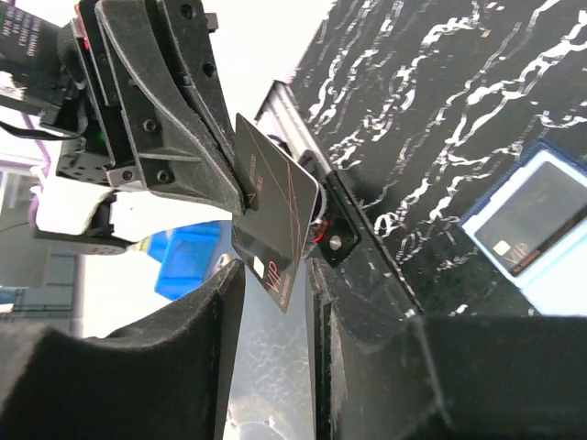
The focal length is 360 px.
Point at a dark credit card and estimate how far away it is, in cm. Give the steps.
Location: (547, 206)
Endpoints: (512, 195), (558, 241)
Span in the image = sqrt((558 - 512)^2 + (241 - 195)^2) = 65 px
True span ≈ 5.0 cm
Depth = focal length * true span / span in the image = 360 * 5.0 / 65 = 27.7 cm
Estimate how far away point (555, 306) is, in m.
0.27
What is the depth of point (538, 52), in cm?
31.4
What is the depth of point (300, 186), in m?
0.13
